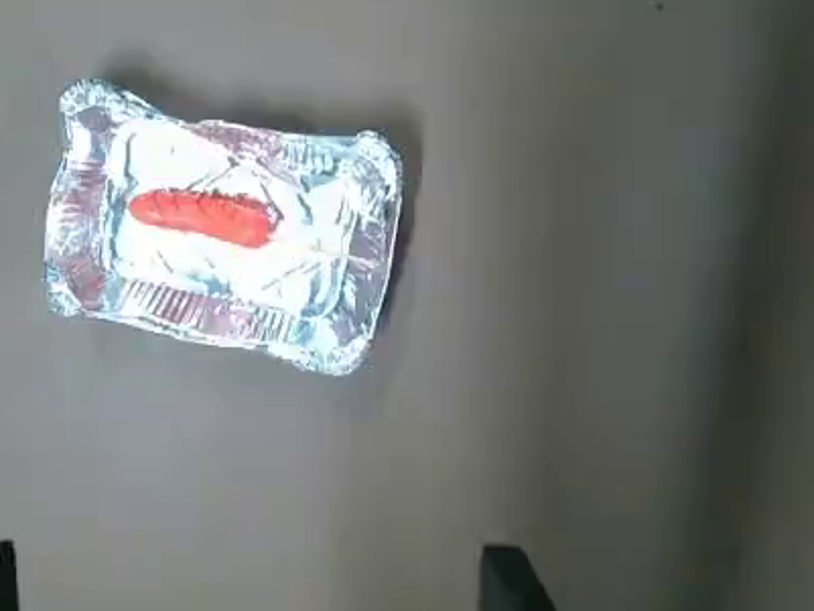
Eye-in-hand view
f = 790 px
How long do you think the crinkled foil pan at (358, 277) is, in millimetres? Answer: 230mm
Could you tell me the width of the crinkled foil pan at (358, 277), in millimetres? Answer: 146mm
